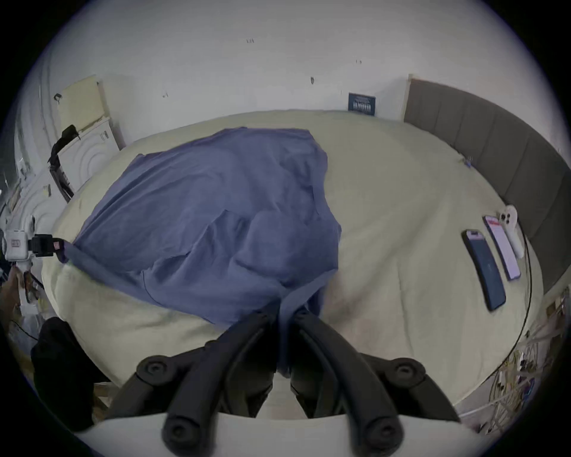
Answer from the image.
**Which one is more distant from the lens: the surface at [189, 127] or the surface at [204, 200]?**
The surface at [189, 127]

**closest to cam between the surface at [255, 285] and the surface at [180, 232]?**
The surface at [255, 285]

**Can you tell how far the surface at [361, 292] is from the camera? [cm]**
Approximately 15.2 centimeters

